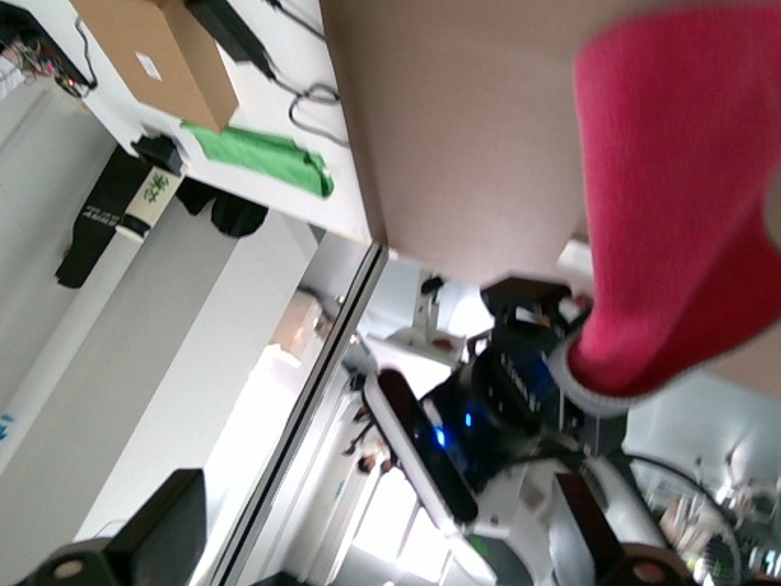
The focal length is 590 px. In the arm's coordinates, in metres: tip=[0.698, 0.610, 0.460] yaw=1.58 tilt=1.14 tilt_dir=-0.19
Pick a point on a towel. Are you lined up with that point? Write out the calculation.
Towel: pixel (692, 194)
Going straight down, the gripper lands: above the image
Gap right in the image ≈ 0.098 m
Gap up in the image ≈ -0.139 m
Image right, in the arm's axes = (cos(yaw), sin(yaw)) = (cos(1.58), sin(1.58)) = (-0.009, 1.000)
Image up, in the arm's axes = (-sin(yaw), cos(yaw)) = (-1.000, -0.009)
Move = gap right × image right + gap up × image up = 0.098 × (-0.009, 1.000) + (-0.139) × (-1.000, -0.009) = (0.138, 0.099) m
Target = tip + move = (0.698, 0.610) + (0.138, 0.099) = (0.836, 0.709) m
Length of the move = √(0.138² + 0.099²) = 0.170 m
Lined up (within 0.02 m)? 0.170 ≥ 0.02, so no
